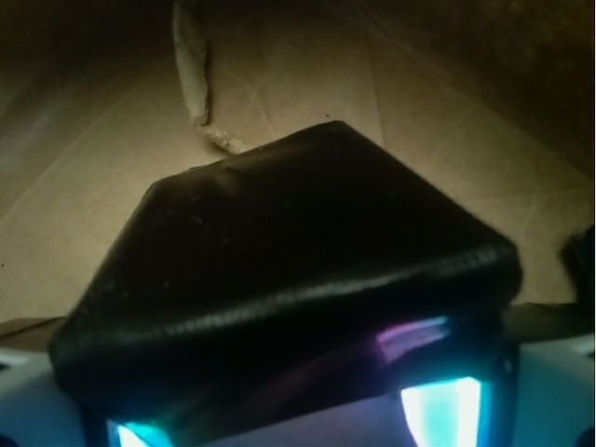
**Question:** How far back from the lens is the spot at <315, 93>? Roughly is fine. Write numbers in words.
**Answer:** eighty-two millimetres

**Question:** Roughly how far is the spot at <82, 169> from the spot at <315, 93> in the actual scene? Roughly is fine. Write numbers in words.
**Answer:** sixty-five millimetres

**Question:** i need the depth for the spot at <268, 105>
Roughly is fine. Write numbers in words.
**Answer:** eighty-one millimetres

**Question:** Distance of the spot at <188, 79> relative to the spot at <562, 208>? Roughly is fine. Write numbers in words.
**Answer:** one hundred five millimetres

